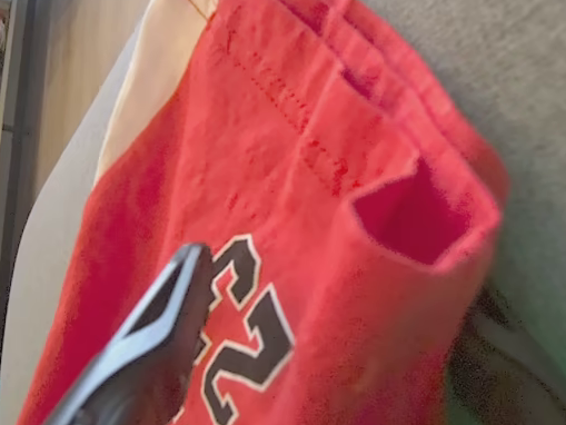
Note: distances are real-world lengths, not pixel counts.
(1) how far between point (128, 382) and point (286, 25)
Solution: 7.1 cm
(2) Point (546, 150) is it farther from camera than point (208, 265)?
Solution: No
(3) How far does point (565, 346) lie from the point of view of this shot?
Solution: 7.4 cm
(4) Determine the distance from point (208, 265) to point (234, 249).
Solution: 0.9 cm
